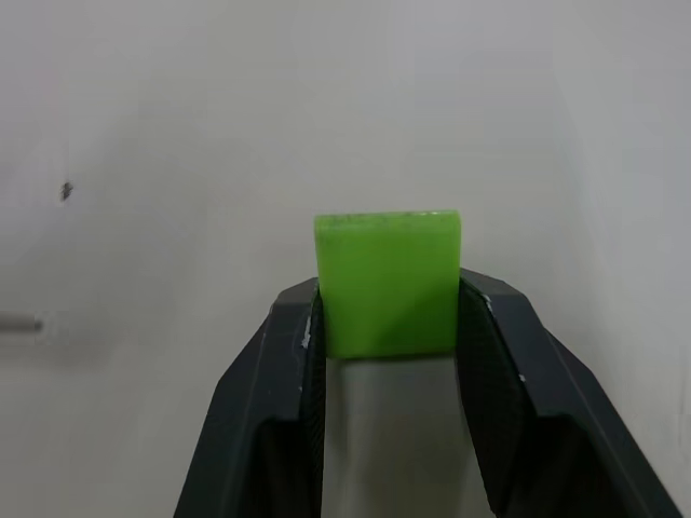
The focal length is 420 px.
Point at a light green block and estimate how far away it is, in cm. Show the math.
Location: (389, 283)
Edge pixels: (387, 212), (391, 356)
Span in the image = sqrt((391 - 387)^2 + (356 - 212)^2) = 144 px
True span: about 3.0 cm
Distance = focal length * true span / span in the image = 420 * 3.0 / 144 = 8.8 cm
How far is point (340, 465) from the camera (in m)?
0.086
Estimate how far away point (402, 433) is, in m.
0.089
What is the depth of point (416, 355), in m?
0.097
